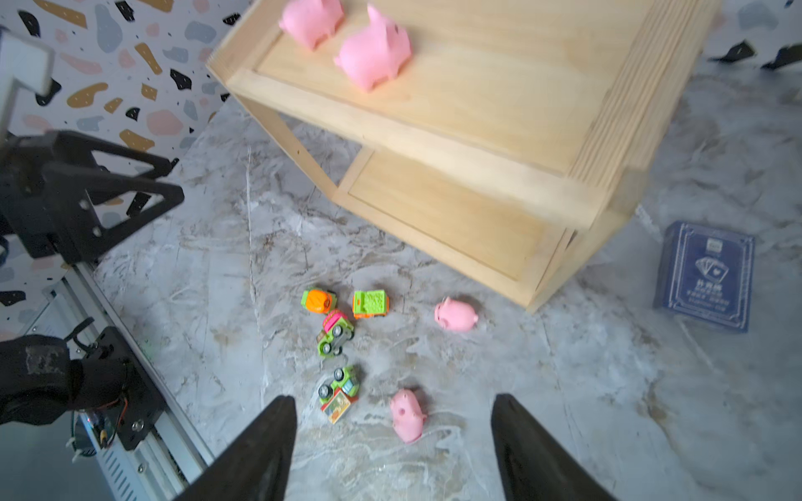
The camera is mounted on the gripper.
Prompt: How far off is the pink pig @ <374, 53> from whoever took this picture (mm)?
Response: 171

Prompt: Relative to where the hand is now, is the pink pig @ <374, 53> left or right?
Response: left

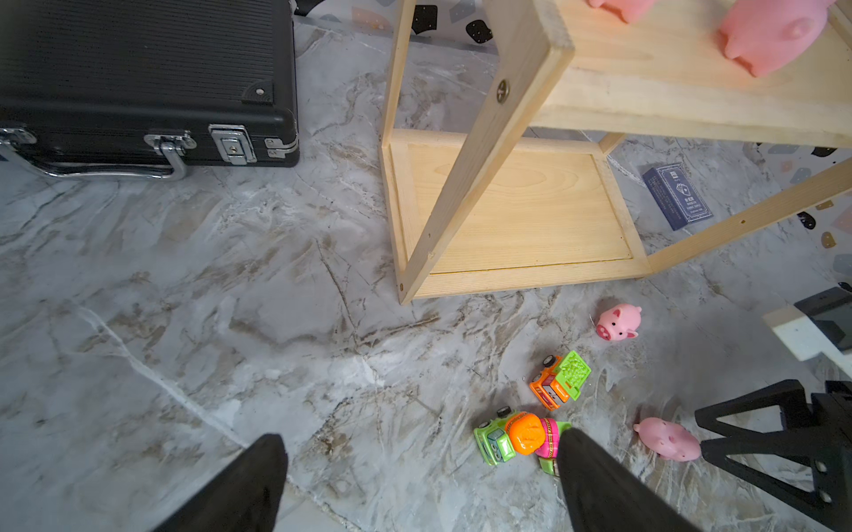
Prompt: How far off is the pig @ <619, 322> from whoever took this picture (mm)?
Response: 311

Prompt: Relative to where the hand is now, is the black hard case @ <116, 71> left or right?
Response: left

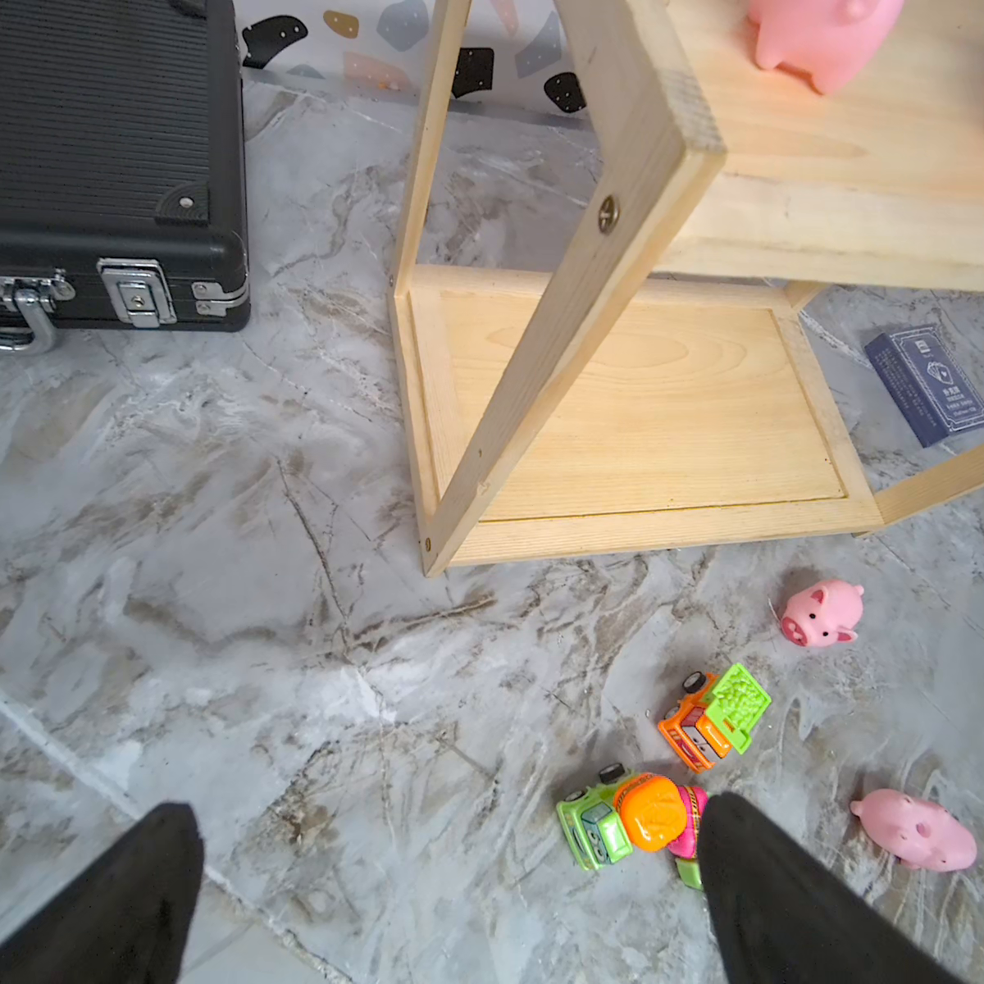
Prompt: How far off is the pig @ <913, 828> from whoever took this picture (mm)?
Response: 281

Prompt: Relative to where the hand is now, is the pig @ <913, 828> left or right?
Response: right

